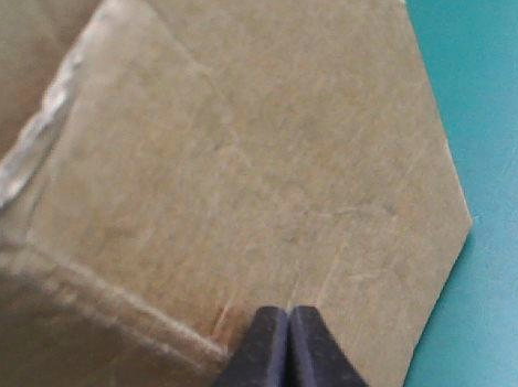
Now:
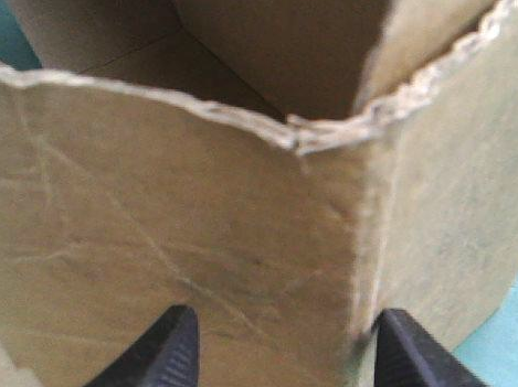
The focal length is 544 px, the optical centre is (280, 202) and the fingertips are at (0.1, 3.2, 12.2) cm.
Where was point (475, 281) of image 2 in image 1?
[395, 229]
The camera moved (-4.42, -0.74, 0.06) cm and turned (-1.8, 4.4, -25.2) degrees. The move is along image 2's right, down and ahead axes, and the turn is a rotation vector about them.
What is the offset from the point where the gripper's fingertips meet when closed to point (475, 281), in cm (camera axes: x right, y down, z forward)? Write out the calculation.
In image 1: (395, 229)
Lens distortion: small
With the camera's turn undone = (395, 229) rotated by (1.8, -4.4, 25.2) degrees = (335, 249)
Shift in x = 335 − 475 = -140 px
Pixels from centre = 335 − 280 = 55 px
Depth = (focal length × move right − pixels from centre × move ahead) ÷ shift = (544 × (-4.42) − 55 × 0.06) ÷ (-140) = (-2404.48 − 3.3) ÷ (-140) = -2407.78 ÷ (-140) = 17.2 cm
Right of the camera = (x − centre x) × depth ÷ focal length = (475 − 280) × 17.2 ÷ 544 = 6.2 cm
Down from the camera = (y − centre y) × depth ÷ focal length = (281 − 202) × 17.2 ÷ 544 = 2.5 cm
From the fingertips = (right, down, depth) − fingertips = (6.2, 2.5, 17.2) − (0.1, 3.2, 12.2) = (6.1, -0.7, 5.0) cm
Between the fingers? no
